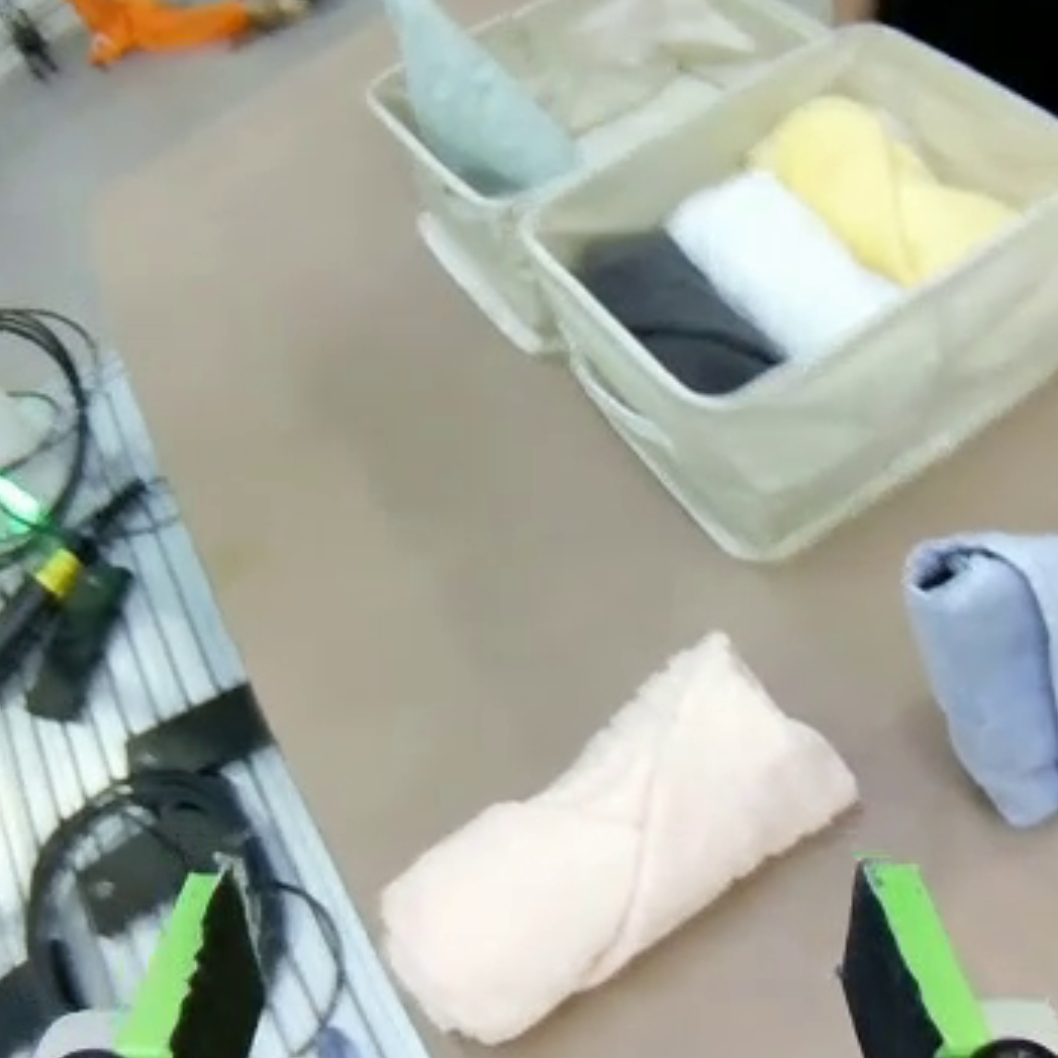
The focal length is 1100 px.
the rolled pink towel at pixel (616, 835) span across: 9 cm
